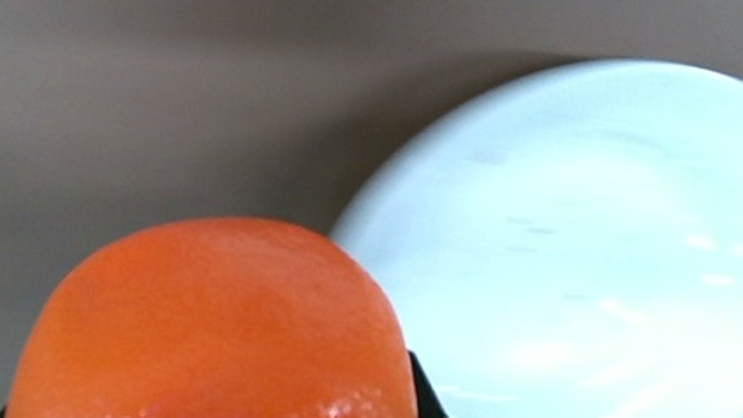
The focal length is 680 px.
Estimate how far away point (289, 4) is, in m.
0.25
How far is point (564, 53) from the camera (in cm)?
27.1
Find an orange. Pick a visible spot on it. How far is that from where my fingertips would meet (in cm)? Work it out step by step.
Where the fingertips would meet: at (232, 377), depth ≈ 16.4 cm
Orange: at (212, 374), depth ≈ 10.9 cm
Ahead = object depth − fingertip depth = 10.9 − 16.4 = -5.5 cm
Right of the fingertips ≈ 0.0 cm
Down from the fingertips ≈ -2.1 cm
Distance = √(ahead² + right² + down²) = √((-5.5)² + 0.0² + (-2.1)²) = 5.9 cm
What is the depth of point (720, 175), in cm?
27.8
